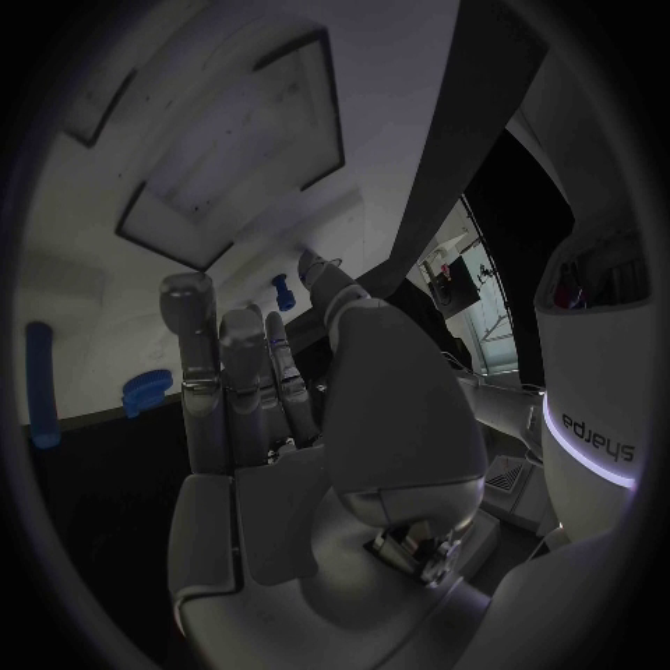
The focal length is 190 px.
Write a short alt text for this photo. A dim fisheye view of a grey robot hand reaching towards a pale surface with black corner markings.
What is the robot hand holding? Nothing that can be seen
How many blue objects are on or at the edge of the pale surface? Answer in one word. Three
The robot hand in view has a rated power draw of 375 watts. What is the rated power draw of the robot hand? 375 watts
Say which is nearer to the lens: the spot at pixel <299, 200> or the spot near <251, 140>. I'd say the spot near <251, 140>.
